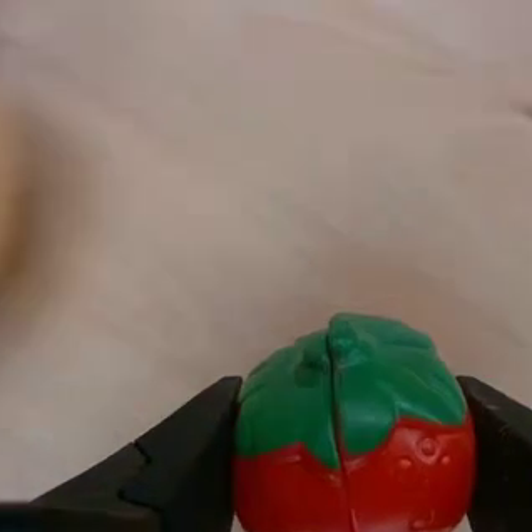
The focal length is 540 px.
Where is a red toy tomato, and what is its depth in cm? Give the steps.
Pixel: (355, 454)
Edges: (236, 447), (472, 447)
Size in pixels = 472 - 236 = 236 px
Real size: about 3.7 cm
Distance from the camera = focal length * real size / size in pixels = 540 * 3.7 / 236 = 8.5 cm
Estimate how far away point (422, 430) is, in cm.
8.1
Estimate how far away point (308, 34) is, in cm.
12.2
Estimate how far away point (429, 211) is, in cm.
12.0
